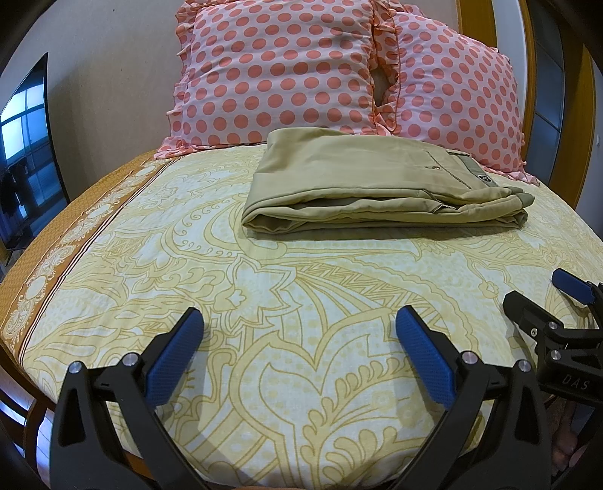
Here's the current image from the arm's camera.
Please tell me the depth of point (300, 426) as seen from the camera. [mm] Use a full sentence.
The range from the camera to point (300, 426) is 74mm.

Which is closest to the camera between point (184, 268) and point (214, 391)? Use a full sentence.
Of point (184, 268) and point (214, 391), nearest the camera position is point (214, 391).

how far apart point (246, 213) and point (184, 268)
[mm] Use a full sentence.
The direct distance between point (246, 213) and point (184, 268) works out to 60mm.

